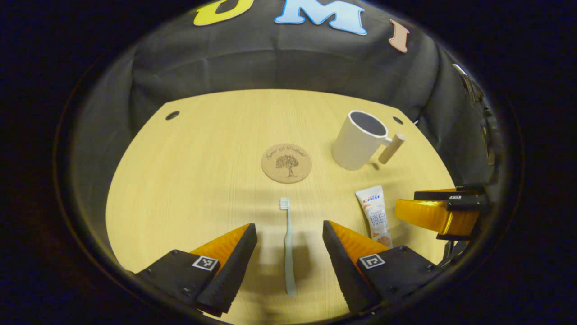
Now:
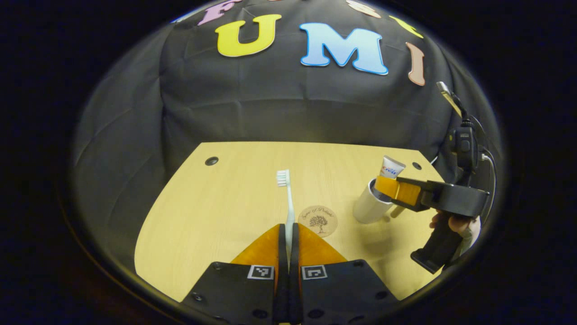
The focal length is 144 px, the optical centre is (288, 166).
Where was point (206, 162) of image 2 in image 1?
[167, 118]
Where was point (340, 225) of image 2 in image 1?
[314, 167]
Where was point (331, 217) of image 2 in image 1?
[302, 157]
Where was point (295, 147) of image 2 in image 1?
[262, 94]
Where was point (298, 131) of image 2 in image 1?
[267, 82]
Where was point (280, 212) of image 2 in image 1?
[239, 156]
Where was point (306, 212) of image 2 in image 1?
[271, 151]
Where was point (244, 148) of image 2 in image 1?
[208, 100]
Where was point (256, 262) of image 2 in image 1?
on the gripper
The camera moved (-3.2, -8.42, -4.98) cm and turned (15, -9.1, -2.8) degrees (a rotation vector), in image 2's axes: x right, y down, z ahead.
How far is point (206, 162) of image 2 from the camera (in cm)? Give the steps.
In image 1: (167, 118)
Lens distortion: too large to triangulate
Depth by eye: about 51.4 cm
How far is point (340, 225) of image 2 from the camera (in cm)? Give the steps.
In image 1: (314, 167)
Lens distortion: too large to triangulate
Depth by eye: about 30.9 cm
